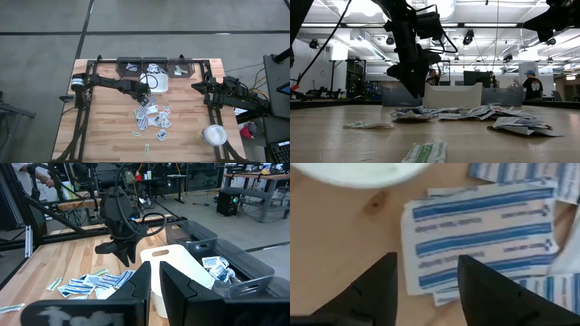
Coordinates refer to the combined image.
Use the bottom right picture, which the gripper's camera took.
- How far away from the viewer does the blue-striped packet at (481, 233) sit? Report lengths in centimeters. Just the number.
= 15
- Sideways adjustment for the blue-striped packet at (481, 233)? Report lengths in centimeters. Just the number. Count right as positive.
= 3
